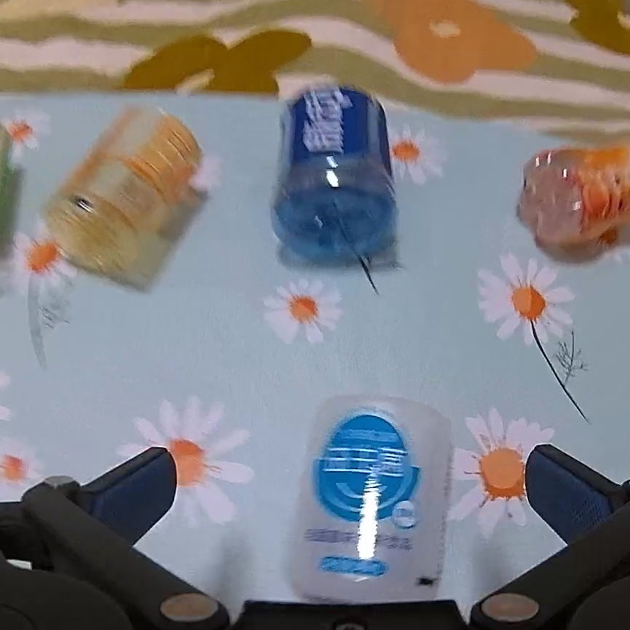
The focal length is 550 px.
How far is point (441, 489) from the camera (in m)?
0.194
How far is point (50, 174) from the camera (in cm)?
31.3
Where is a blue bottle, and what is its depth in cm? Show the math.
Pixel: (334, 212)
Endpoints: (279, 174), (391, 174)
Size in the image = 391 - 279 = 112 px
True size: about 5.6 cm
Depth = focal length * true size / size in the image = 550 * 5.6 / 112 = 27.5 cm
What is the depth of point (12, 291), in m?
0.269
